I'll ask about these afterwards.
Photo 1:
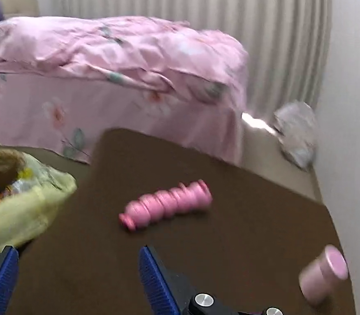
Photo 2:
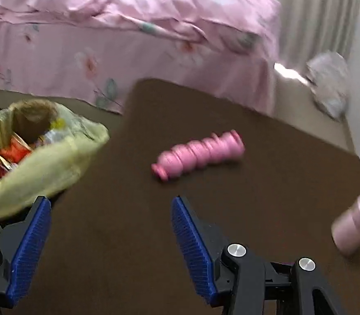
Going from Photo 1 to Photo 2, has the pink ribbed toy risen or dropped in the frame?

risen

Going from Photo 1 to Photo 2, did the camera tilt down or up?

down

